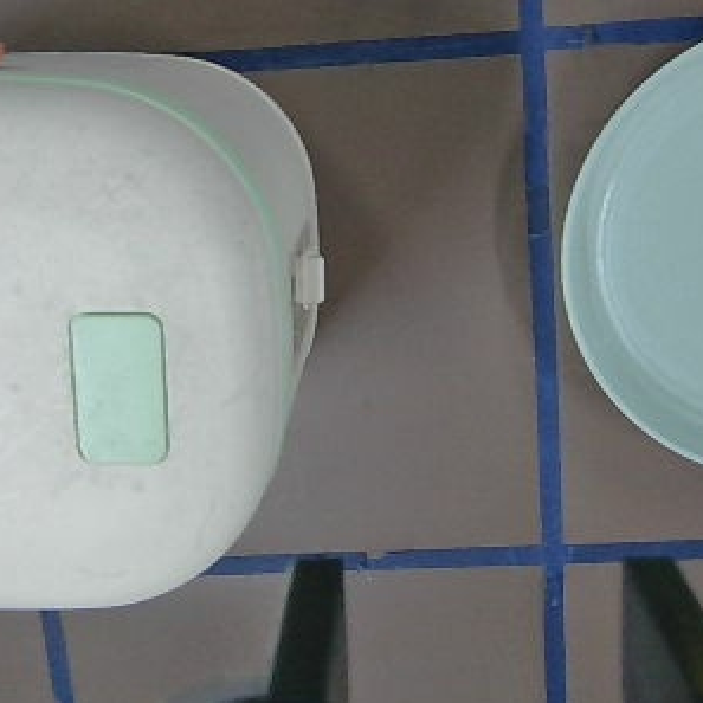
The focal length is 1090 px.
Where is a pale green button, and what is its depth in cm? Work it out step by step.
Position in the image: (114, 344)
Edge pixels: (116, 314), (122, 463)
Size in pixels = √((122 - 116)² + (463 - 314)²) = 149 px
Physical size ≈ 4.4 cm
Depth = focal length × physical size / size in pixels = 1090 × 4.4 / 149 = 32.2 cm
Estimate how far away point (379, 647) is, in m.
0.532
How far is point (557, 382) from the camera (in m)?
0.495
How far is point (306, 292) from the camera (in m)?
0.406
